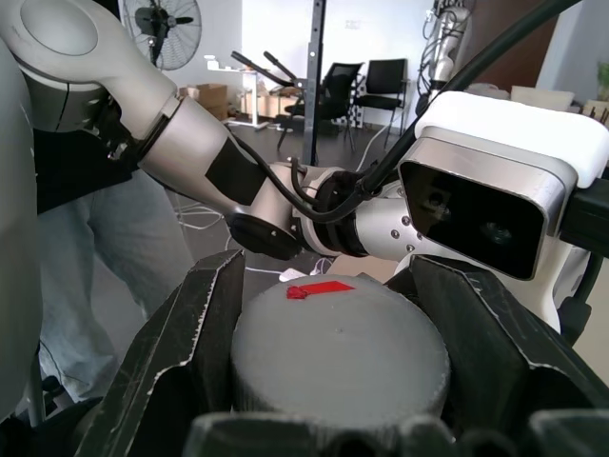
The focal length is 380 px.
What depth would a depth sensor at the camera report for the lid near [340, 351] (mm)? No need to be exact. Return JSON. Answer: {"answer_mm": 76}
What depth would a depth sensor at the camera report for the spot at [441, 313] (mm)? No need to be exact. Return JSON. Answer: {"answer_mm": 90}
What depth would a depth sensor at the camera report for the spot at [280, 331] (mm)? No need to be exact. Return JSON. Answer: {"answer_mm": 80}
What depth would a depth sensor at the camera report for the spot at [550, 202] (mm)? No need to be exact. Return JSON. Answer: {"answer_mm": 82}
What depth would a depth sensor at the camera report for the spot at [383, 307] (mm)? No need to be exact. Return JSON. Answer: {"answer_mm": 90}
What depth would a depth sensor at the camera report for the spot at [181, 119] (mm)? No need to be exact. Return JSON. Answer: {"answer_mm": 247}
